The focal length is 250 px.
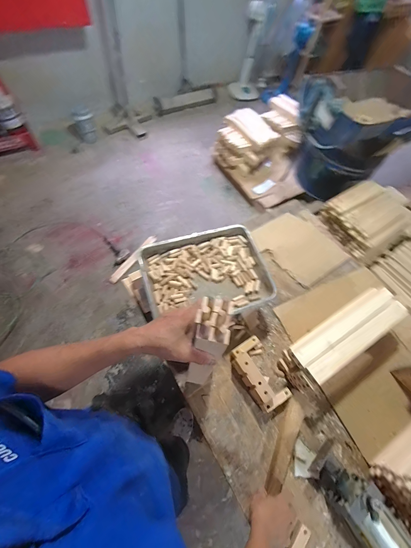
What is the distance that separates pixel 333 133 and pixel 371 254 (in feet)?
2.588

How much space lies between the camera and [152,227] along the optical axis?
1.833m

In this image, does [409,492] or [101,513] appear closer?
[101,513]

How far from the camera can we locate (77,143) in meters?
2.143

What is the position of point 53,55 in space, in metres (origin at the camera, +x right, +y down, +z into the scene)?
(-0.992, -1.432, 1.636)

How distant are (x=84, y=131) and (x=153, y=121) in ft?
2.158

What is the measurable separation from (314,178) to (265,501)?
2.059 meters

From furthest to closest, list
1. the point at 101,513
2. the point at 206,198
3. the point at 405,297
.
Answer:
the point at 206,198 → the point at 405,297 → the point at 101,513

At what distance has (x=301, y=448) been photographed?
694mm

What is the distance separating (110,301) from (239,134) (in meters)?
1.651

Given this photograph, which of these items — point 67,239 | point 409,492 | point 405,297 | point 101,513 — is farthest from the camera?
point 67,239

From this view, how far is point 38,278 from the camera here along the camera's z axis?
5.193 ft

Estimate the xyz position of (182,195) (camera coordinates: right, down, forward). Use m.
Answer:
(-0.187, -0.652, 2.073)

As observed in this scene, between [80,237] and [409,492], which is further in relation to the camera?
[80,237]

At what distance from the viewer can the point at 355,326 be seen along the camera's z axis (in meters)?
0.762

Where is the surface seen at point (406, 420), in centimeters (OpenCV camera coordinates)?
(60.8, 44.4, 75.8)

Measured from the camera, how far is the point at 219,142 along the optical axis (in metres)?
2.069

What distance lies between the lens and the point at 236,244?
0.870m

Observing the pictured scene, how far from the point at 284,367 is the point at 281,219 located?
0.593 m

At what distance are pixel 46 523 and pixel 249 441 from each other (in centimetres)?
63.5

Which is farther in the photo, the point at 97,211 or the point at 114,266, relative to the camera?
the point at 97,211

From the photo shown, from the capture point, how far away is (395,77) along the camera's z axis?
1.817 meters

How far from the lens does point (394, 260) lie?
5.440 feet
